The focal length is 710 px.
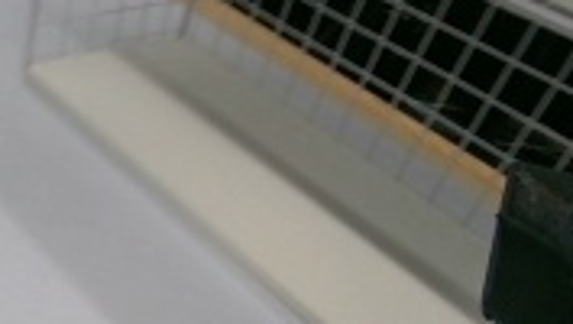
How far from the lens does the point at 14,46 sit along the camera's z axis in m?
0.50

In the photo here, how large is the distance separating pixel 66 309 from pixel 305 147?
8.75 inches

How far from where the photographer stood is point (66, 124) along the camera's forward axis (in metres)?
0.44

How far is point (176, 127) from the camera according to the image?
1.496ft

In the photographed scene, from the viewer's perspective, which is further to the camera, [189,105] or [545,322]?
[189,105]

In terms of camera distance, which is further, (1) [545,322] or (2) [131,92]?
(2) [131,92]

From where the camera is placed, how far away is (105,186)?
405mm

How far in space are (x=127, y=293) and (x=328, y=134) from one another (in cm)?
22.2

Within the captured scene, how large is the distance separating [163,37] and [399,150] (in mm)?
202

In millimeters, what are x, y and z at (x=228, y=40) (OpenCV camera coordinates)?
(-51, -102, 594)

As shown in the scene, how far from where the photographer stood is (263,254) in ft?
1.25

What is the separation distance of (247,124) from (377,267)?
0.462 ft

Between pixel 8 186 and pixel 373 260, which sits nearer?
pixel 8 186

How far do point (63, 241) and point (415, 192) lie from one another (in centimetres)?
23.9

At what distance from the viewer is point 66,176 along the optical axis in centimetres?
39.9

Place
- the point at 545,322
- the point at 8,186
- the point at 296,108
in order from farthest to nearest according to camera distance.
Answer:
1. the point at 296,108
2. the point at 8,186
3. the point at 545,322

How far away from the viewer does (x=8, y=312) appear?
0.30 metres

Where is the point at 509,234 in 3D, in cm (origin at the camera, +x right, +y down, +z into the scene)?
(2.6, 0.9, 9.3)

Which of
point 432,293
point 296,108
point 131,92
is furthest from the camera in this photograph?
point 296,108

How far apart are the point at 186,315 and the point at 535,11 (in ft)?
0.66

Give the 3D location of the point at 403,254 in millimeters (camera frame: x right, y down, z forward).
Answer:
(64, 53, 426)

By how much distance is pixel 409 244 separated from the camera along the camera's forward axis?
1.433 feet

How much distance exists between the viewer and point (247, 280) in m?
0.38
